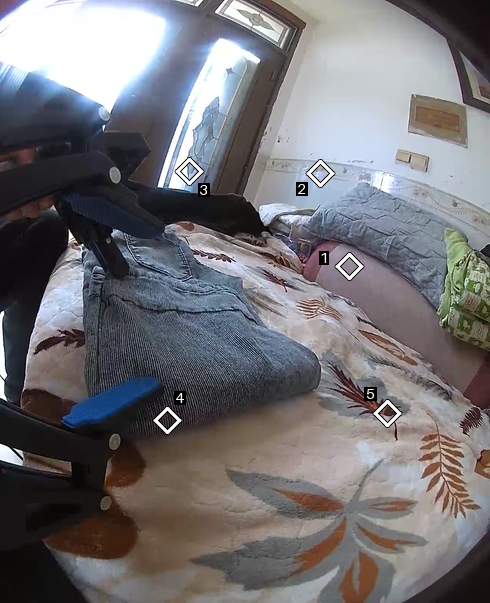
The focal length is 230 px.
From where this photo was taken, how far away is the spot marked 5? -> 196 mm
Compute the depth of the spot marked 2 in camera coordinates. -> 1051 mm
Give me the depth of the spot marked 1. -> 664 mm
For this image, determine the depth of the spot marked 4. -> 113 mm
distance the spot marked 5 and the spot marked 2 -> 1257 mm
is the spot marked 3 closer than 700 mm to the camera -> No
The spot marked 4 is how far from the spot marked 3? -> 1452 mm
